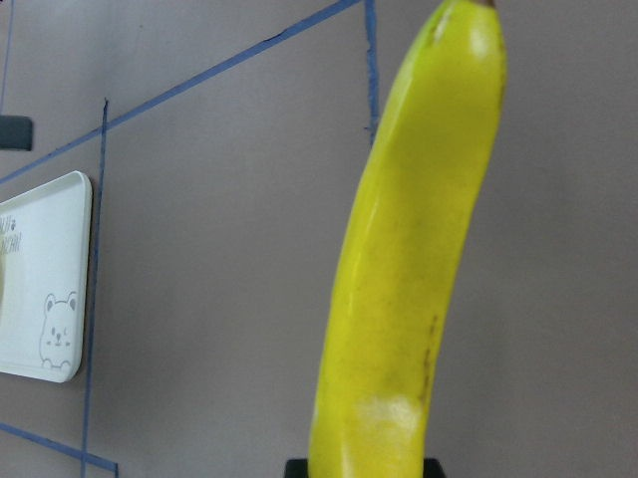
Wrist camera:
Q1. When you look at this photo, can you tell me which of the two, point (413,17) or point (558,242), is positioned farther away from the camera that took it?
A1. point (413,17)

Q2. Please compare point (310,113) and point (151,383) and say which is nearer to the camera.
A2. point (310,113)

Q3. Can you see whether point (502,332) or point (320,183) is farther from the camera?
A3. point (320,183)

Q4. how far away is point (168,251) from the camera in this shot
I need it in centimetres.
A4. 47.0

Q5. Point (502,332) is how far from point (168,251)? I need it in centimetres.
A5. 33.4

